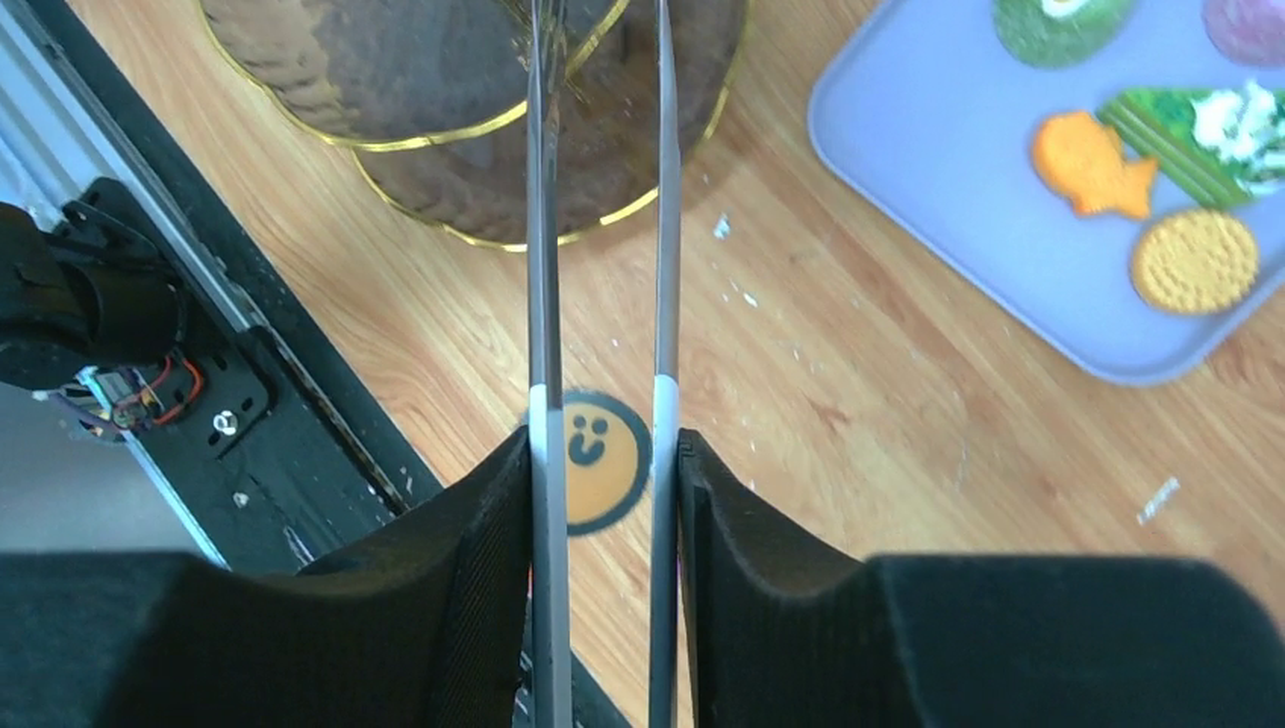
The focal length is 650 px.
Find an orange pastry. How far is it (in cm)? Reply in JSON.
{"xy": [1085, 170], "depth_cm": 30.0}
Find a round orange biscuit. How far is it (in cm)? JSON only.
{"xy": [1197, 249], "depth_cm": 29.5}
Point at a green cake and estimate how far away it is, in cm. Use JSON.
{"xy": [1229, 170], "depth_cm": 27.6}
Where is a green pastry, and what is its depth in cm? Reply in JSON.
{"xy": [1055, 31], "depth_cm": 29.5}
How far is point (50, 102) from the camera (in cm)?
45.1
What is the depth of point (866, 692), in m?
0.039
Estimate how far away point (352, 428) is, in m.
0.418
